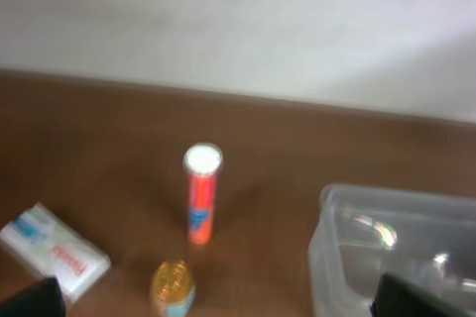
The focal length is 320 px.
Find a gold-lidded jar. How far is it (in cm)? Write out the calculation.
Position in the image: (174, 282)
Edge pixels: (151, 289), (194, 289)
Size in the image = 194 - 151 = 43 px
True size ~ 4.2 cm
Distance = focal length * true size / size in the image = 320 * 4.2 / 43 = 31.3 cm
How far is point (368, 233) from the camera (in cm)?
39.2
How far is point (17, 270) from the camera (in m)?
0.359
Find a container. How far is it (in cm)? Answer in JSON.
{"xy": [455, 243], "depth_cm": 38.8}
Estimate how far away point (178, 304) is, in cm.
30.9
